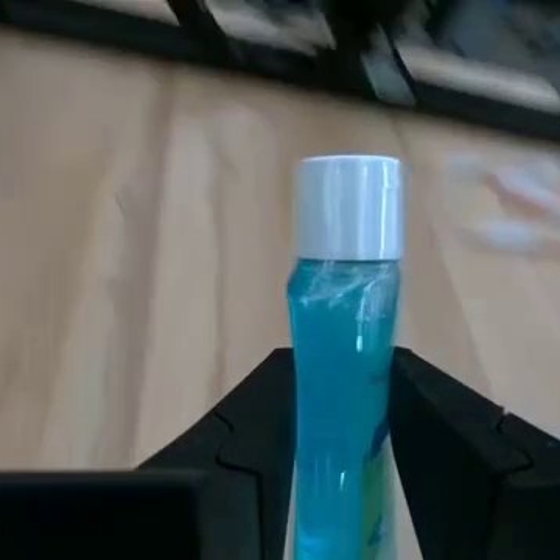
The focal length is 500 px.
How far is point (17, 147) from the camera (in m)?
0.361
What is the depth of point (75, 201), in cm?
34.4
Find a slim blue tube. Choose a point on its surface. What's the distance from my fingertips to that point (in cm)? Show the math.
Where the fingertips would meet: at (340, 368), depth ≈ 10.9 cm
Slim blue tube: at (338, 388), depth ≈ 9.4 cm
Forward = object depth - fingertip depth = 9.4 - 10.9 = -1.5 cm
Right of the fingertips ≈ -0.2 cm
Down from the fingertips ≈ 0.1 cm
Total distance = sqrt(forward^2 + right^2 + down^2) = sqrt((-1.5)^2 + (-0.2)^2 + 0.1^2) = 1.5 cm
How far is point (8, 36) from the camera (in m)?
0.442
